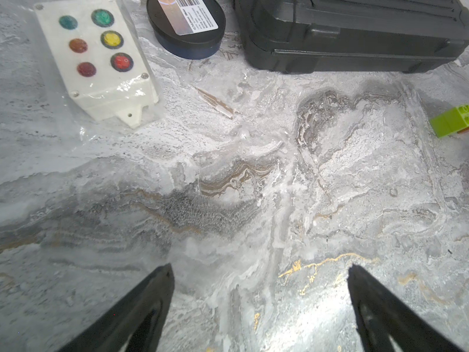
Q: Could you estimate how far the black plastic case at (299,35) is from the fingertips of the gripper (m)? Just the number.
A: 0.207
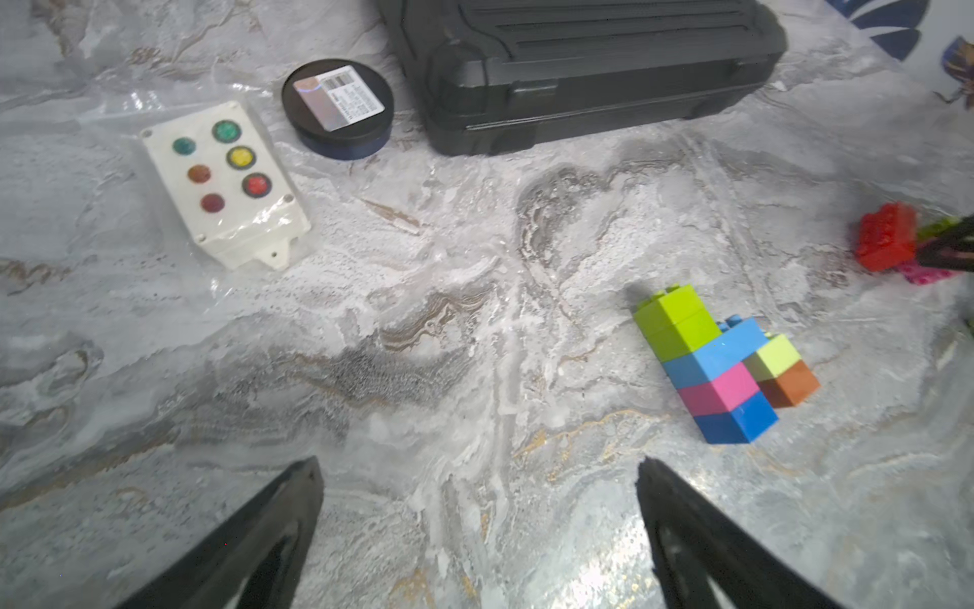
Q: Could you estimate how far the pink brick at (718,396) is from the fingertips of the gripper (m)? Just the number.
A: 0.190
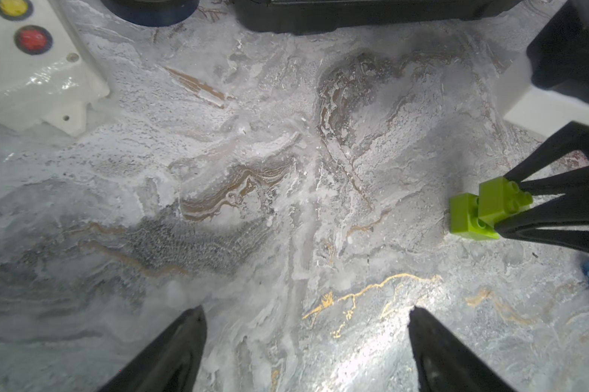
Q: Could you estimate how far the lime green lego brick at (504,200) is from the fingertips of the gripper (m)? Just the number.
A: 0.184
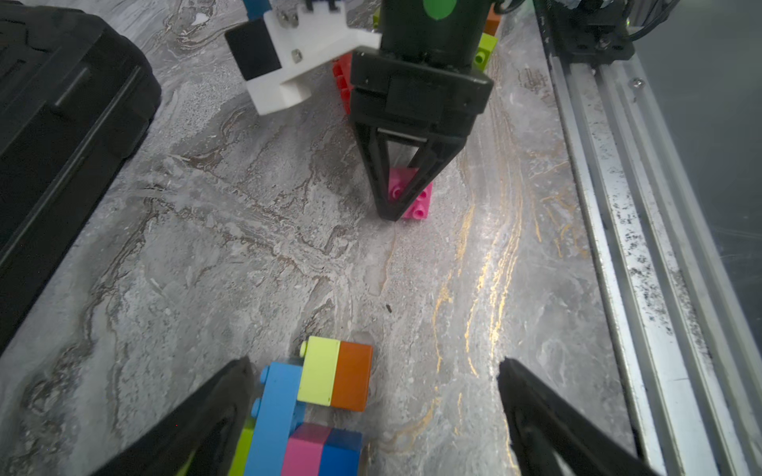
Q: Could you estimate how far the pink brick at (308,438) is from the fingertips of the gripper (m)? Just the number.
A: 0.085
